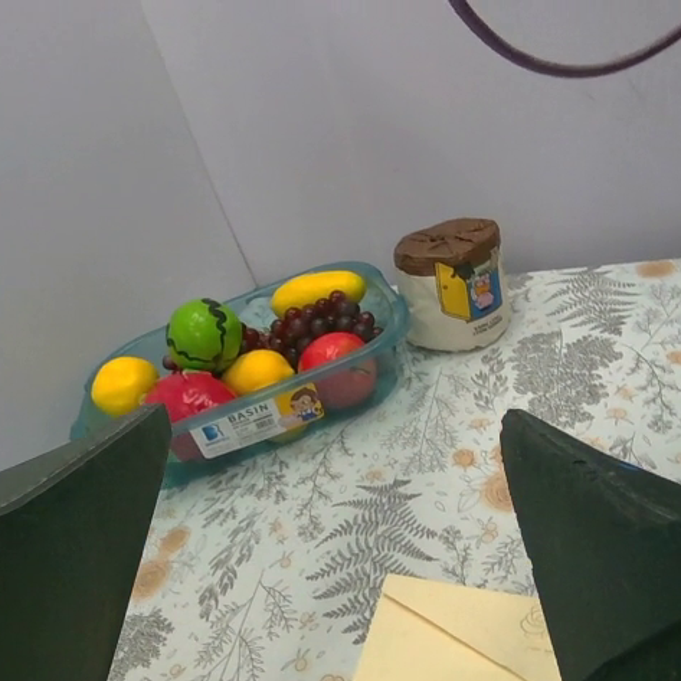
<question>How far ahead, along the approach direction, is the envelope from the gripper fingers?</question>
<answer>0.3 inches.</answer>
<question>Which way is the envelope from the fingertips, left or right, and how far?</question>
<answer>Right 2.7 inches.</answer>
